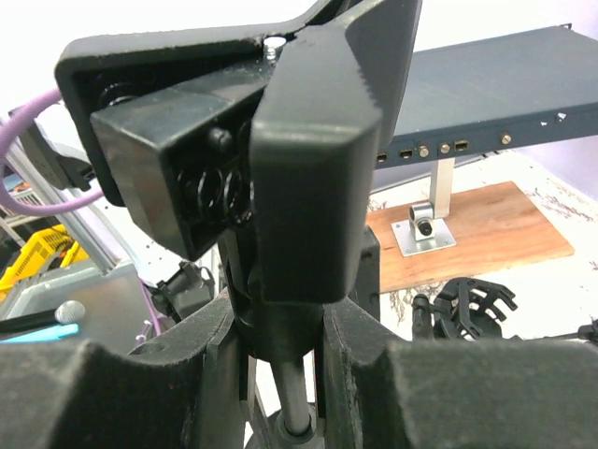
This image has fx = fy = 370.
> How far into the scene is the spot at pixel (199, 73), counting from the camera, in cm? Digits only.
6.9
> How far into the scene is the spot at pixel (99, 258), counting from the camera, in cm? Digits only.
90.2
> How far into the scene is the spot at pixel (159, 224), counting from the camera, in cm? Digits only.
6.3
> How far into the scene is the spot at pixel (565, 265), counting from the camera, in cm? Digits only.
59.8
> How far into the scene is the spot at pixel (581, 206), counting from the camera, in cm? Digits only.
68.6
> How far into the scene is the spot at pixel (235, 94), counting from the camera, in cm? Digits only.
6.0
